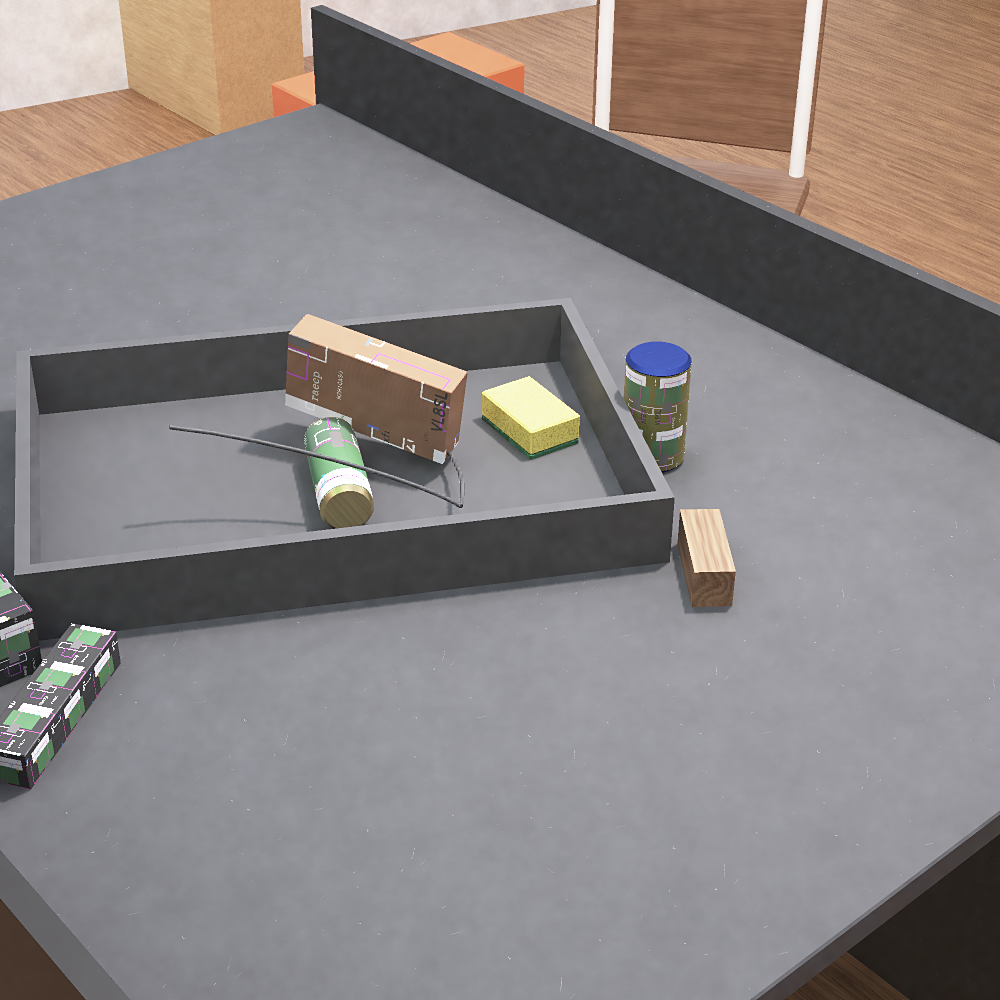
How much distance separates the camera from the can near (338, 480)? [feet] Roughly is fine. -> 6ft.
From where this photo was taken, how far away is the sponge near (530, 417)? [feet] Roughly is fine. -> 6ft.
Can you tell me whether the surface at (849, 387) or the surface at (918, 606) is closer to the camera? -> The surface at (918, 606).
